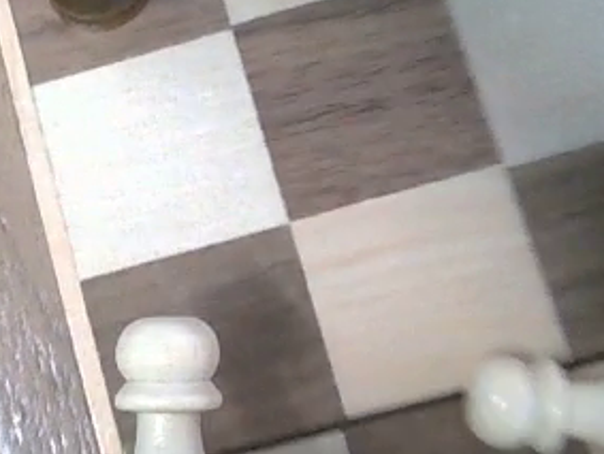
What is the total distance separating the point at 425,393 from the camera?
0.12 m

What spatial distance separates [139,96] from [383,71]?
0.115ft

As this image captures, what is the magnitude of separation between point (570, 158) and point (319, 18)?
1.58 inches

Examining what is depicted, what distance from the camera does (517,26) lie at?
0.13 meters

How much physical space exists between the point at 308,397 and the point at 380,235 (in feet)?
0.08

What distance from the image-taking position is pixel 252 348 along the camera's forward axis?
11.6cm

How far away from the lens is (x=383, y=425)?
0.382ft

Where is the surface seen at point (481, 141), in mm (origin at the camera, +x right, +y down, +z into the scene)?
(24, -12, 123)

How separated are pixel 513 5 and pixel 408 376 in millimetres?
55

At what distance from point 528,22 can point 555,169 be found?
21 mm

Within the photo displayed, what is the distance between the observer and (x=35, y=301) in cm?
11.4

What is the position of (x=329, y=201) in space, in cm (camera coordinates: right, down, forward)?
(0.3, -0.4, 12.0)

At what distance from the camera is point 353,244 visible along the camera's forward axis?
11.9cm

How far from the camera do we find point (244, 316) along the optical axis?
0.383 feet

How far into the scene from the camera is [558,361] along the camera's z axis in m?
0.12

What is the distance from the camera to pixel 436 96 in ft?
0.41

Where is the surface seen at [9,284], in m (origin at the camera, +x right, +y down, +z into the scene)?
(-0.041, 0.008, 0.114)

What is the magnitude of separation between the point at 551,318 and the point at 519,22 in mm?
42
